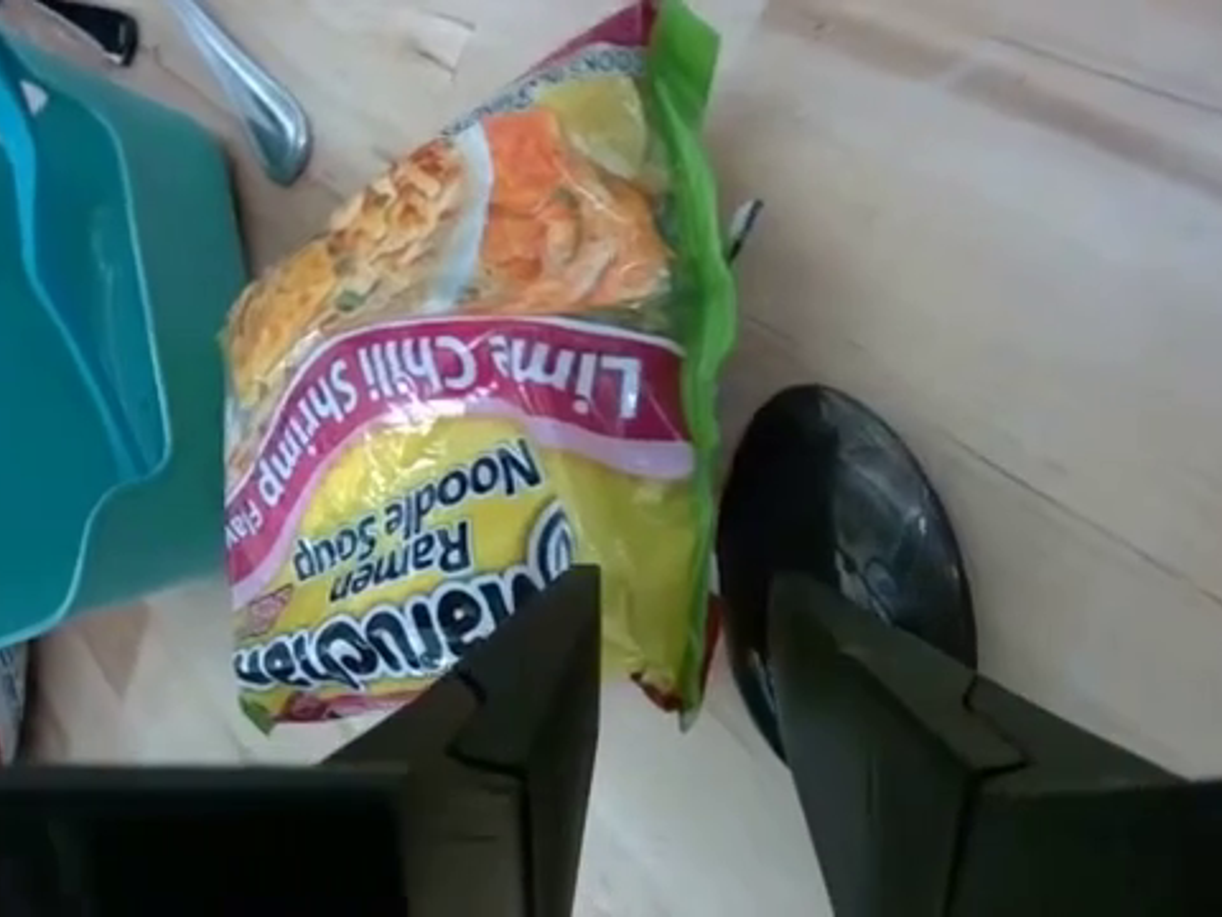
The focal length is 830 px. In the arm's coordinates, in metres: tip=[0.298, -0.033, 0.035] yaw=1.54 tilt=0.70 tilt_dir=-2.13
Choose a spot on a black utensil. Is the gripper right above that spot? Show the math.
Black utensil: pixel (854, 533)
Going straight down, the gripper lands at: (713, 596)
Offset right in the picture ≈ 0.007 m
Offset up in the picture ≈ 0.006 m
Picture right, in the arm's axes = (cos(yaw), sin(yaw)) = (cos(1.54), sin(1.54)) = (0.031, 1.000)
Picture up, in the arm's axes = (-sin(yaw), cos(yaw)) = (-1.000, 0.031)
Move = offset right × picture right + offset up × picture up = 0.007 × (0.031, 1.000) + 0.006 × (-1.000, 0.031) = (-0.006, 0.007) m
Target = tip + move = (0.298, -0.033) + (-0.006, 0.007) = (0.292, -0.026) m
Length of the move = √((-0.006)² + 0.007²) = 0.009 m
Lined up (within 0.02 m)? 0.009 < 0.02, so yes
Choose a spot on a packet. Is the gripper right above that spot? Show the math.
Packet: pixel (474, 436)
Going straight down, the gripper lands at: (713, 596)
Offset right in the picture ≈ -0.038 m
Offset up in the picture ≈ 0.022 m
Picture right, in the arm's axes = (cos(yaw), sin(yaw)) = (cos(1.54), sin(1.54)) = (0.031, 1.000)
Picture up, in the arm's axes = (-sin(yaw), cos(yaw)) = (-1.000, 0.031)
Move = offset right × picture right + offset up × picture up = -0.038 × (0.031, 1.000) + 0.022 × (-1.000, 0.031) = (-0.023, -0.037) m
Target = tip + move = (0.298, -0.033) + (-0.023, -0.037) = (0.275, -0.070) m
Length of the move = √((-0.023)² + (-0.037)²) = 0.044 m
Lined up (within 0.02 m)? 0.044 ≥ 0.02, so no
